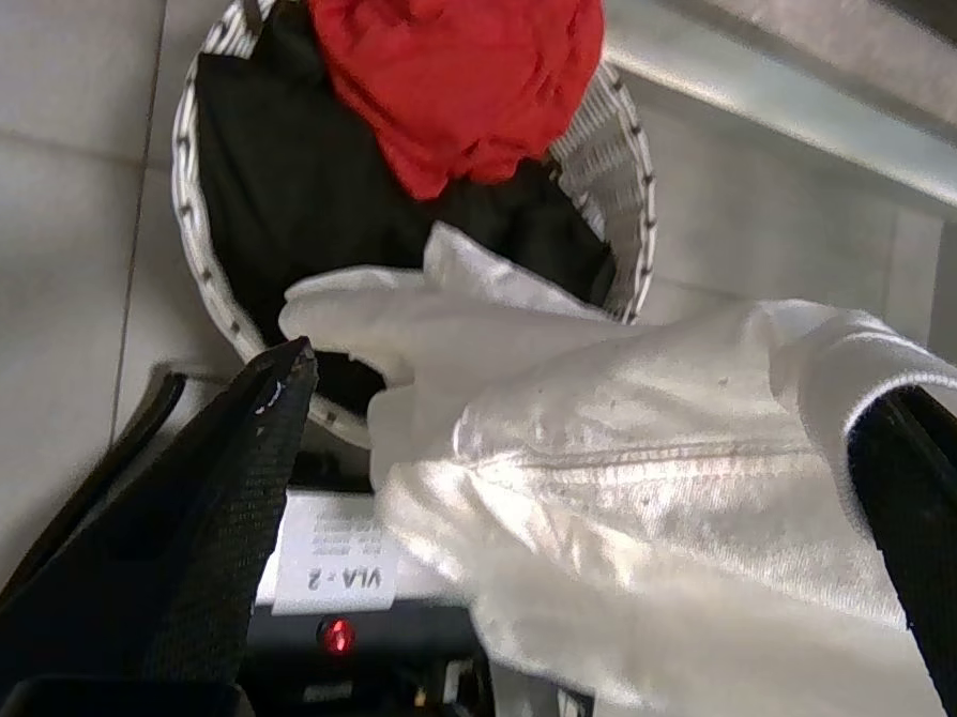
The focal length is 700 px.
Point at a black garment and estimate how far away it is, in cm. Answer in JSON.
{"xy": [315, 212], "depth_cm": 48.2}
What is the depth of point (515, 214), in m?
0.564
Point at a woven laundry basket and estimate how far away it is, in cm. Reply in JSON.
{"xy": [601, 153], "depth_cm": 62.9}
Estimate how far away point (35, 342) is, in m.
0.692
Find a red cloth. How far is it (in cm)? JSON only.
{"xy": [462, 73], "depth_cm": 47.4}
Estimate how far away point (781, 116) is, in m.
1.001
